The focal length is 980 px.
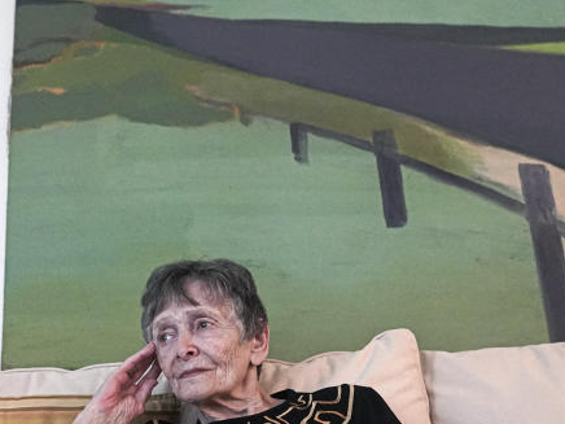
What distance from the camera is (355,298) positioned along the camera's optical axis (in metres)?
2.28

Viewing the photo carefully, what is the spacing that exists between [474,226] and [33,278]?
105cm

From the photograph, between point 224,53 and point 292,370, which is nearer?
point 292,370

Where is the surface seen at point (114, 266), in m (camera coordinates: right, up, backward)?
(-0.38, -0.12, -2.22)

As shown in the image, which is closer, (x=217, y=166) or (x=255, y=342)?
(x=255, y=342)

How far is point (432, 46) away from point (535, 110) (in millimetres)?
306

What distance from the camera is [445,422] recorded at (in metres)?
1.87

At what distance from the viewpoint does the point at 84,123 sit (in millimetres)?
2337

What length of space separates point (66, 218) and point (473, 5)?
1207mm

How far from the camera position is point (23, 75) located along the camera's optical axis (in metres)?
2.35

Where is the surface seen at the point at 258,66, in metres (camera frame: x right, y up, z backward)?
(-0.06, 0.36, -2.47)

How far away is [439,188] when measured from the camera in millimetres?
2428

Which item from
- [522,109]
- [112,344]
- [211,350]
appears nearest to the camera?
[211,350]

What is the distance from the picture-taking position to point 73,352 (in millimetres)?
2124

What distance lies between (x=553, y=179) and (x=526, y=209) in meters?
0.11

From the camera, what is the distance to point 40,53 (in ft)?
7.80

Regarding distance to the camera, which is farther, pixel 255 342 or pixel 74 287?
pixel 74 287

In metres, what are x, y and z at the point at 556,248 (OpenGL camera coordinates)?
(0.65, -0.09, -2.42)

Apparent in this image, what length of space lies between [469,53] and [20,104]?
115cm

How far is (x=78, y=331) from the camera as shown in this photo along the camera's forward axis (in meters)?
2.14

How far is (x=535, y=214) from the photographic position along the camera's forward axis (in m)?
2.45

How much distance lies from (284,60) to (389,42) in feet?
0.92

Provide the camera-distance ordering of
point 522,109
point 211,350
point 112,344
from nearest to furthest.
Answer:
point 211,350, point 112,344, point 522,109
